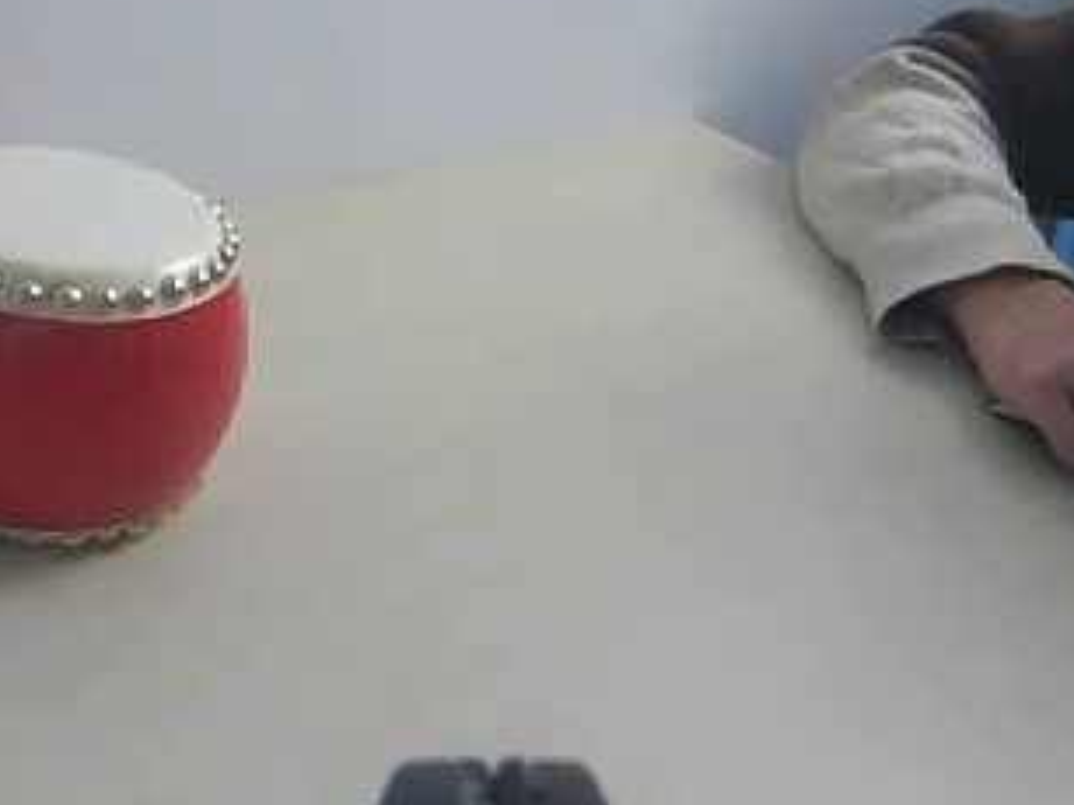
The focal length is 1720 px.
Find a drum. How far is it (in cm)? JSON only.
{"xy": [43, 295], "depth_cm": 53.2}
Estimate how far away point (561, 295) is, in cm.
85.2
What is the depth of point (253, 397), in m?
0.708
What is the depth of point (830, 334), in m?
0.880
